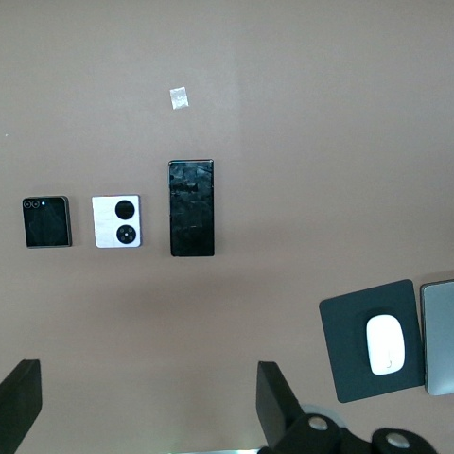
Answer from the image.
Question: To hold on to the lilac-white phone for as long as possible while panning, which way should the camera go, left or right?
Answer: left

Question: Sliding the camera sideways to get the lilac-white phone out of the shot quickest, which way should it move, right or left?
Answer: right

